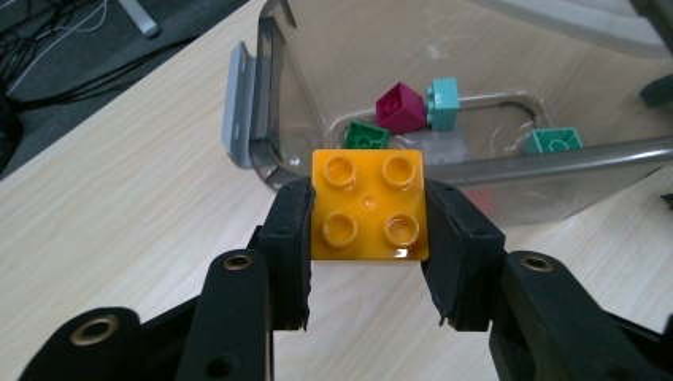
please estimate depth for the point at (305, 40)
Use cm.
About 25.2 cm.

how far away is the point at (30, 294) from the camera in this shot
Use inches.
About 12.0 in.

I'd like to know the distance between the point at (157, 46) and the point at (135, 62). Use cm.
About 10.9 cm.

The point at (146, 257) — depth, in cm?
About 30.2 cm.

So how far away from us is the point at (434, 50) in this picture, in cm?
About 30.4 cm.

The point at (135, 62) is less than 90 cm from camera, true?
No.

